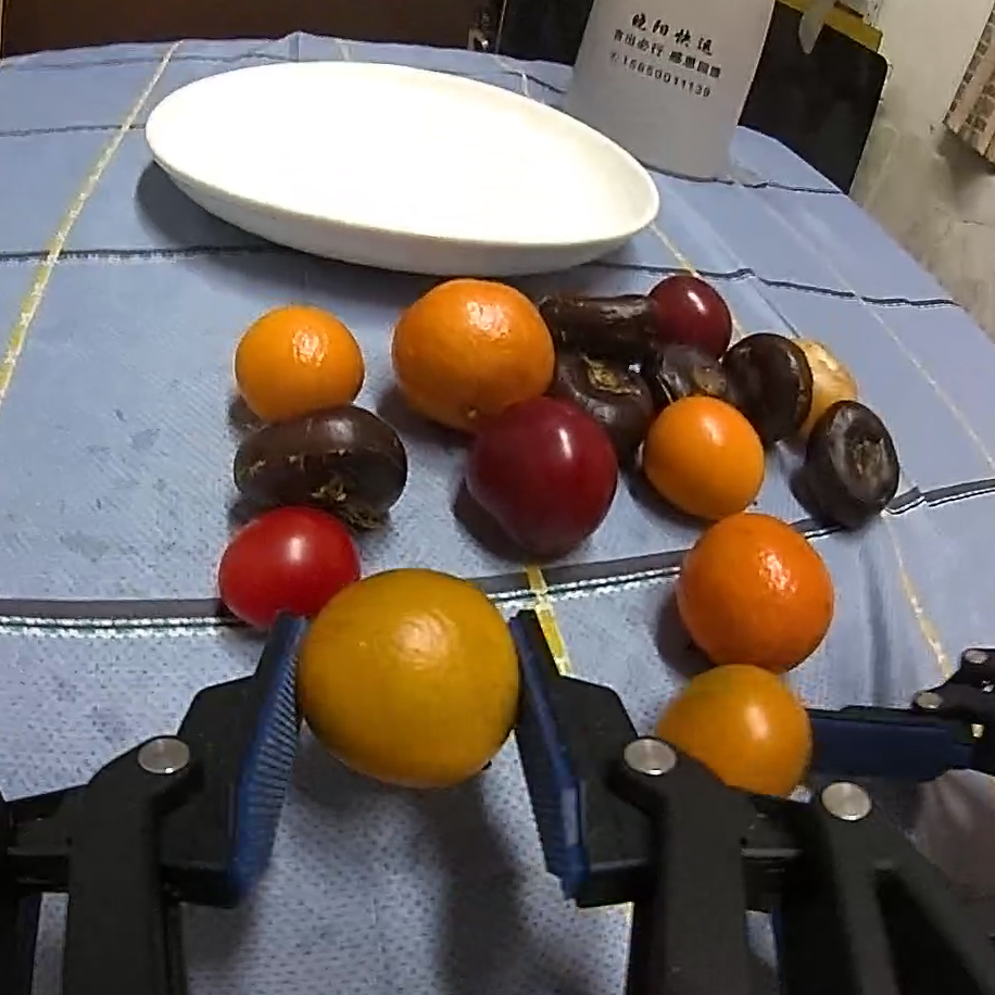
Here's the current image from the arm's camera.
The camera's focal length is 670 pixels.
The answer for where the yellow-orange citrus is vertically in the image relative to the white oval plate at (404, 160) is down.
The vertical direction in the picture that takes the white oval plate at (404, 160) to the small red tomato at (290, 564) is down.
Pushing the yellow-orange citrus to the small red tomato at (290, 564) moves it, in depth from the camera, farther
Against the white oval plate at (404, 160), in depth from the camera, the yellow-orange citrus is closer.
